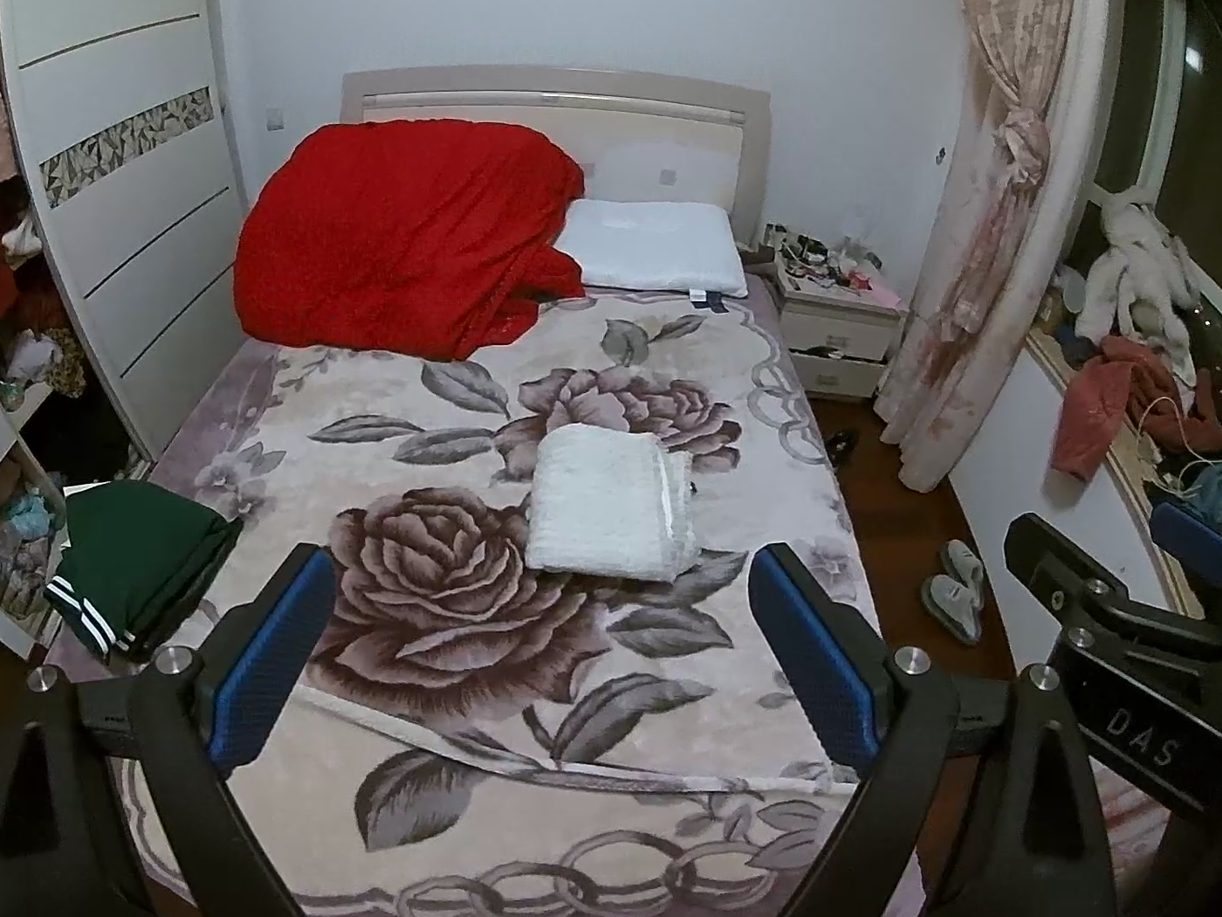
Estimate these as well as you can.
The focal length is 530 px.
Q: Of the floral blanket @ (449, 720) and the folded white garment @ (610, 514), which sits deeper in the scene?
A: The folded white garment.
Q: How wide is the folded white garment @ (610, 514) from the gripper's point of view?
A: 248 mm.
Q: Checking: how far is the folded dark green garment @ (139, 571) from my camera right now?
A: 630 mm.
